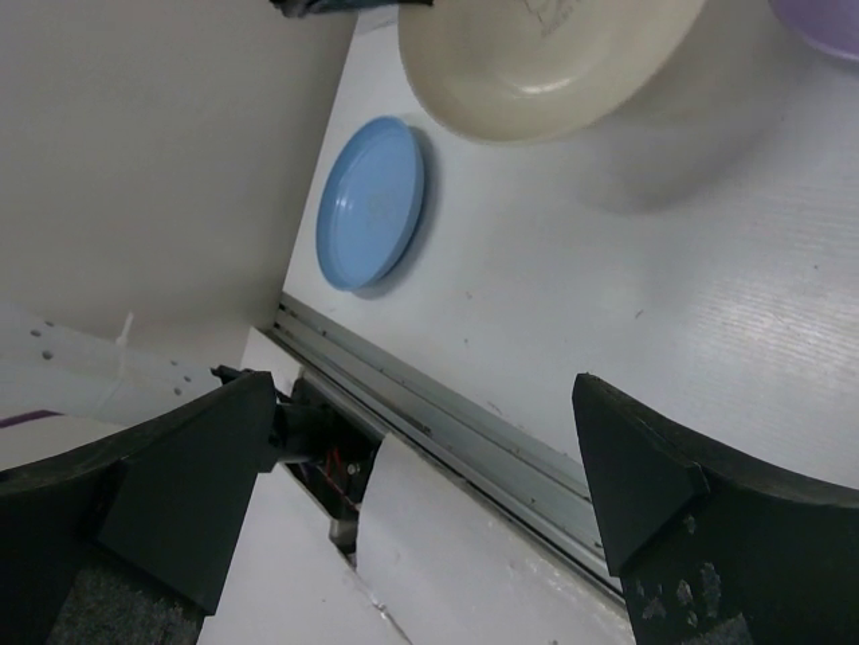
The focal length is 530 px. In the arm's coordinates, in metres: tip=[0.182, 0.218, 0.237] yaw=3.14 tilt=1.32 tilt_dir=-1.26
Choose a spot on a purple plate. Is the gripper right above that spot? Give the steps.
Purple plate: at (827, 23)
Going straight down, the gripper lands at: (742, 431)
Offset right in the picture ≈ 0.080 m
Offset up in the picture ≈ 0.208 m
Picture right, in the arm's axes = (cos(yaw), sin(yaw)) = (cos(3.14), sin(3.14)) = (-1.000, 0.002)
Picture up, in the arm's axes = (-sin(yaw), cos(yaw)) = (-0.002, -1.000)
Move = offset right · picture right + offset up · picture up = 0.080 · (-1.000, 0.002) + 0.208 · (-0.002, -1.000) = (-0.080, -0.208) m
New position = tip + move = (0.182, 0.218) + (-0.080, -0.208) = (0.102, 0.010) m
Length of the move = √((-0.080)² + (-0.208)²) = 0.223 m
Lined up (within 0.02 m)? 0.223 ≥ 0.02, so no
